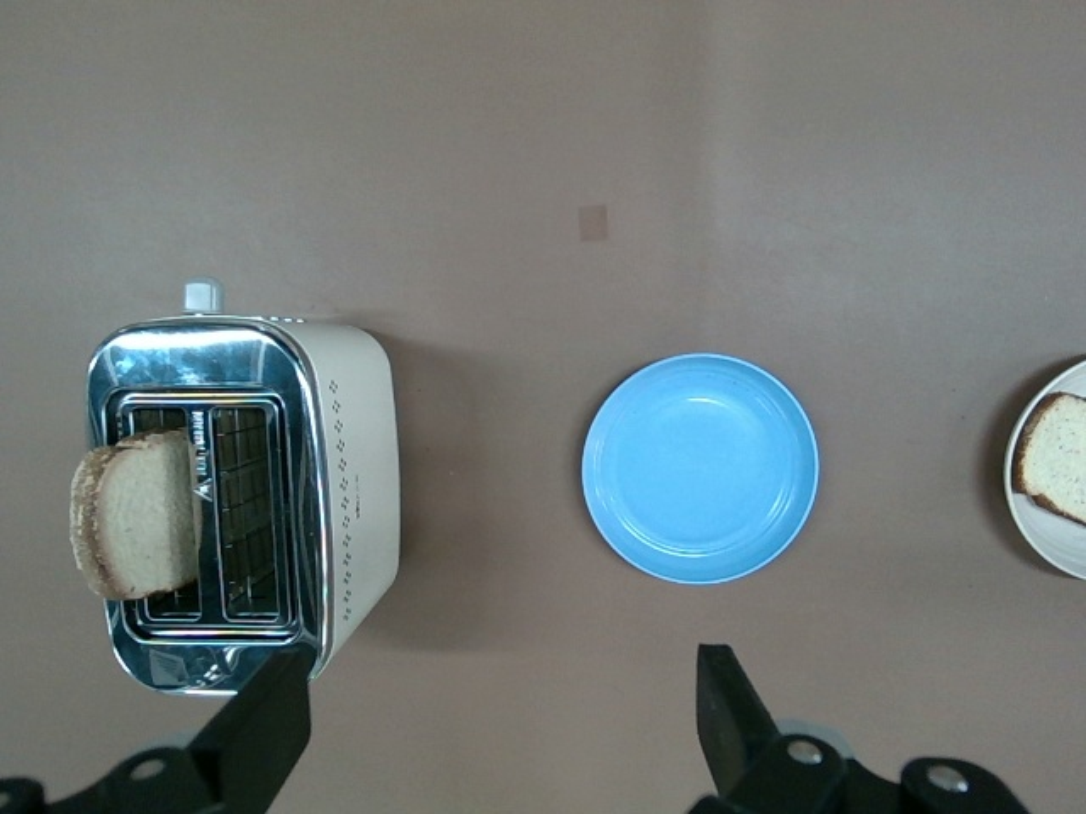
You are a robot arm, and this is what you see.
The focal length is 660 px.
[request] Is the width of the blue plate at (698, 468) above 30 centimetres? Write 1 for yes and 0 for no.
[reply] 0
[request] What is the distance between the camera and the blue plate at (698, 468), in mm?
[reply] Looks like 570 millimetres.
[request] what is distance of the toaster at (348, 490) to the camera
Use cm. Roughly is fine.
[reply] It's roughly 45 centimetres from the lens.
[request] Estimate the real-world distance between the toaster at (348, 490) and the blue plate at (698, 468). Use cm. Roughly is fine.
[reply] I get 29 centimetres.
